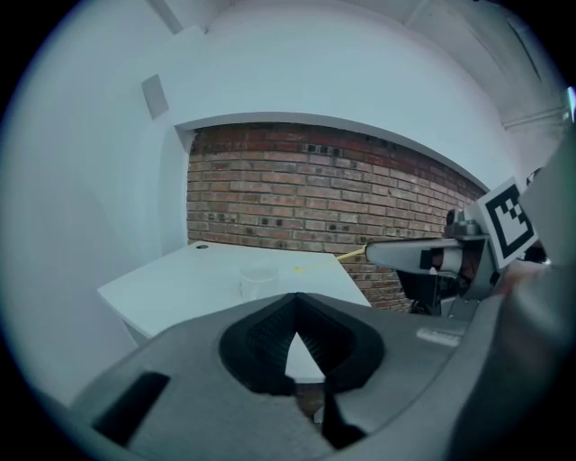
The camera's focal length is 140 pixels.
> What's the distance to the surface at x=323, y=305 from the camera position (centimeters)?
Roughly 8.5 cm from the viewpoint.
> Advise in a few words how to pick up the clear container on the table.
Grip its sides gently, without squeezing.
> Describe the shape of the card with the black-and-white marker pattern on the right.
The card looks flat and square, and it is tilted at an angle.
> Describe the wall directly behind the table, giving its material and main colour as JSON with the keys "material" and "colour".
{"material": "brick", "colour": "reddish-brown"}
